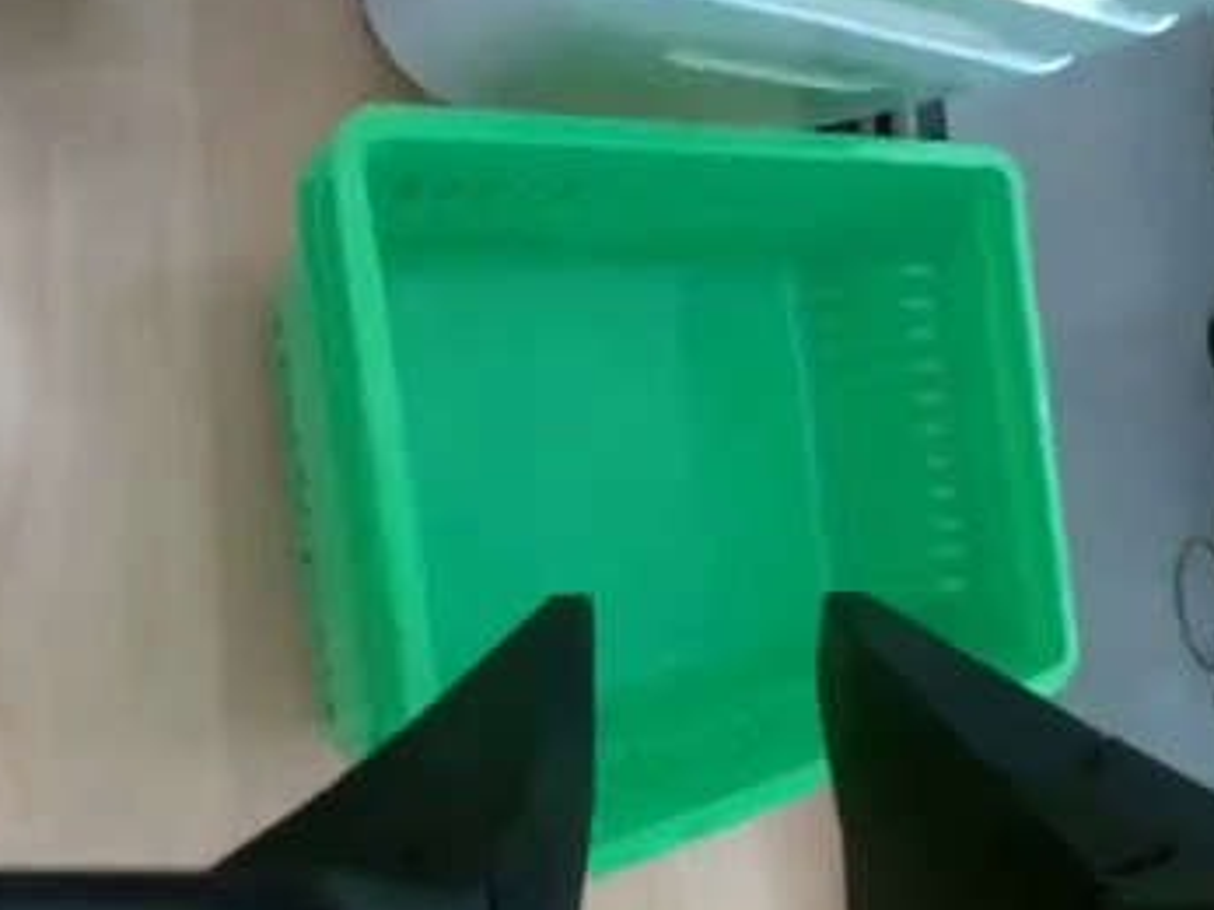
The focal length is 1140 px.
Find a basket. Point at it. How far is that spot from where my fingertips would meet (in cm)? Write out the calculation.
Where the fingertips would meet: at (704, 640), depth ≈ 10.9 cm
Basket: at (666, 344), depth ≈ 24.8 cm
Ahead = object depth - fingertip depth = 24.8 - 10.9 = 13.9 cm
Right of the fingertips ≈ 0.5 cm
Down from the fingertips ≈ -4.1 cm
Distance = √(ahead² + right² + down²) = √(13.9² + 0.5² + (-4.1)²) = 14.5 cm
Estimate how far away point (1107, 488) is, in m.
1.867
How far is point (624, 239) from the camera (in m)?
0.225
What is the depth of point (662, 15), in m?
0.172
